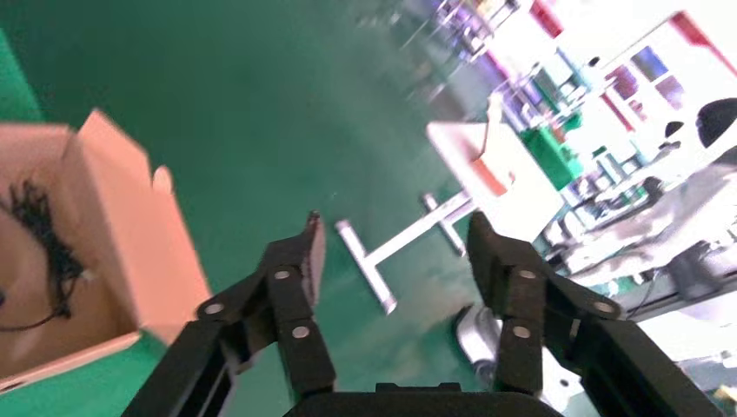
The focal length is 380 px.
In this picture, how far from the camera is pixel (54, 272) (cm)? Approximately 37.5cm.
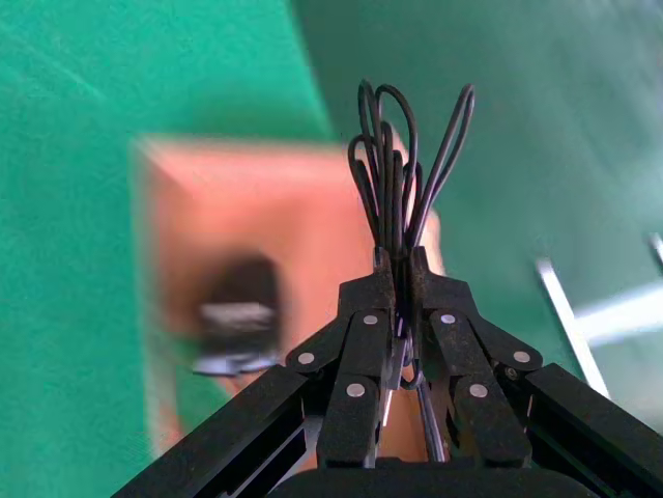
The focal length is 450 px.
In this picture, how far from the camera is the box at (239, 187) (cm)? Approximately 35.8cm.
